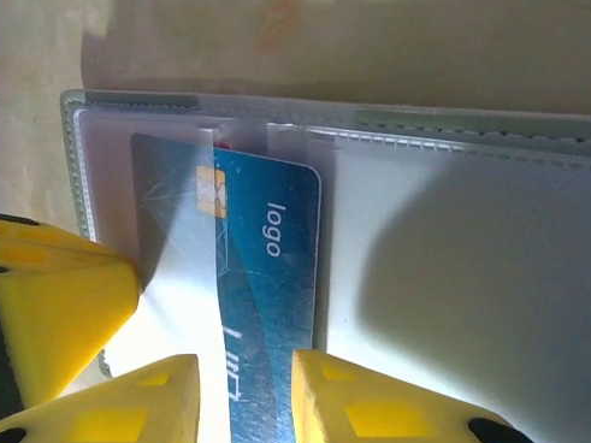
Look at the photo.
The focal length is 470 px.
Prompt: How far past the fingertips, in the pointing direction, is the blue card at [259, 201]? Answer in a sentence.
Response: The remaining forward travel before the fingers are even with the blue card at [259, 201] is 0.017 m.

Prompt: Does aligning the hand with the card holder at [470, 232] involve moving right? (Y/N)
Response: Y

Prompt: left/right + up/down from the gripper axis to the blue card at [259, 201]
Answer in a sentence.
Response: The sideways and vertical offset from the gripper's axis to the blue card at [259, 201] is 0.003 m right and 0.030 m up.

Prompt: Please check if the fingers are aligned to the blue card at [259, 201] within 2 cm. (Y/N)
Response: N

